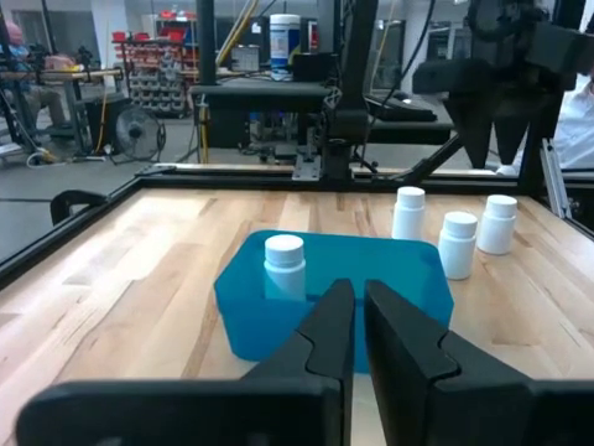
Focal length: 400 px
Operator: How far from the camera would you say pixel (x=99, y=24) is?
Robot: Pixel (x=99, y=24) sits about 403.2 centimeters away.
Operator: Depth of pixel (x=447, y=320) from the viewer?
Robot: It's roughly 30.2 centimeters from the lens.
Operator: Can you tell if pixel (x=384, y=188) is closer to the camera than pixel (x=433, y=134)?
Robot: Yes.
